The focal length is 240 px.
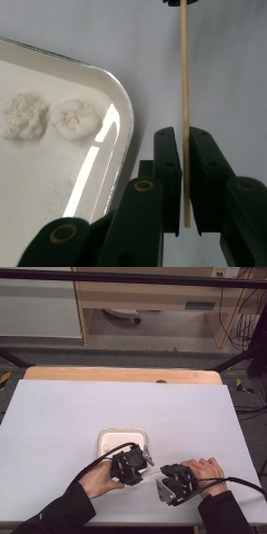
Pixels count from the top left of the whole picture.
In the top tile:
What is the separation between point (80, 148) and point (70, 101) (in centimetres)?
2.7

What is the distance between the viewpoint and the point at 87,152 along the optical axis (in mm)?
138

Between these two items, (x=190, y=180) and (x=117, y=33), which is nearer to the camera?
(x=190, y=180)

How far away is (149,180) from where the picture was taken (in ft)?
0.235

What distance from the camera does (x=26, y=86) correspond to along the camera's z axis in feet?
0.473

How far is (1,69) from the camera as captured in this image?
146mm

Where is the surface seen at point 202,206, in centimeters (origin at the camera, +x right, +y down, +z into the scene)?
(2.2, 2.3, 7.3)

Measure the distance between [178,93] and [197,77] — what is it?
1.5 centimetres

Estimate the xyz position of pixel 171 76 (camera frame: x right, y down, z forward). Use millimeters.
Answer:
(23, -34, 140)

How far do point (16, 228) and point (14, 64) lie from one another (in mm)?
93

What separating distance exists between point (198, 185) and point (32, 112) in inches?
3.90

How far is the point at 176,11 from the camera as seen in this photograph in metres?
0.144

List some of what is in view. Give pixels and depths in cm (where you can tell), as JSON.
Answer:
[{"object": "tray", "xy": [123, 111], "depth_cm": 13.2}, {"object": "skewer", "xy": [186, 111]}]

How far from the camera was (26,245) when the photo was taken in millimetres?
136

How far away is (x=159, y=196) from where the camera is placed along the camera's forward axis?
6.4 cm

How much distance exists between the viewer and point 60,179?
0.138 m

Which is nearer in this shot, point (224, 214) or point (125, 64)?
point (224, 214)
